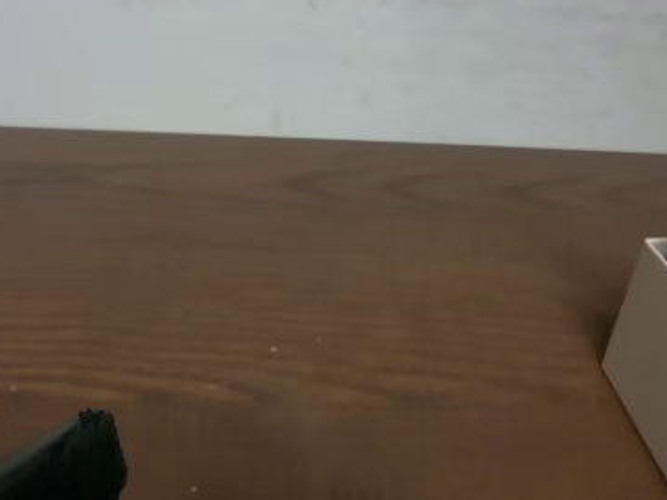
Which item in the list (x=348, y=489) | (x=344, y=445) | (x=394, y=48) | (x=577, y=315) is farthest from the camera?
(x=394, y=48)

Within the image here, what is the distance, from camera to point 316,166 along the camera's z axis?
56.0 centimetres

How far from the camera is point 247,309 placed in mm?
385

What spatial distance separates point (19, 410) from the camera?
31.7 centimetres

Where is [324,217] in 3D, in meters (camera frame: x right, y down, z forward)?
(-0.006, -0.026, 0.482)

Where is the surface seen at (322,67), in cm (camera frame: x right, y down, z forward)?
(-1.0, -17.6, 57.1)

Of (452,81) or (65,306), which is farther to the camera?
(452,81)

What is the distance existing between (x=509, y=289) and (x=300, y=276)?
146 mm

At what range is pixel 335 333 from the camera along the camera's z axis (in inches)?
14.48

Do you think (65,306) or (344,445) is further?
(65,306)

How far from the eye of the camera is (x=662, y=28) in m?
0.541

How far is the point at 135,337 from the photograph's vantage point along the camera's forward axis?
14.29 inches

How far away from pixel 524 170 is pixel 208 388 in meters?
0.379

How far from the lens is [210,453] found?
0.968 ft

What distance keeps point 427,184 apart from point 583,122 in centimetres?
19.9

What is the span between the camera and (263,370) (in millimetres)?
342

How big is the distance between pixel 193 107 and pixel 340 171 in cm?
16.5

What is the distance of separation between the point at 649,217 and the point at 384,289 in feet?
0.863

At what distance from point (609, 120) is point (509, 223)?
0.697 feet

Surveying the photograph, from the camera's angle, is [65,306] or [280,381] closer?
[280,381]

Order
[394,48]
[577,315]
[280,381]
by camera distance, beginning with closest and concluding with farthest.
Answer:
[280,381]
[577,315]
[394,48]

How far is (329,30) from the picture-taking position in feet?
1.810

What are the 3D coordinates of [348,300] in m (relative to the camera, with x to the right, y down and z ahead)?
(0.010, 0.033, 0.394)
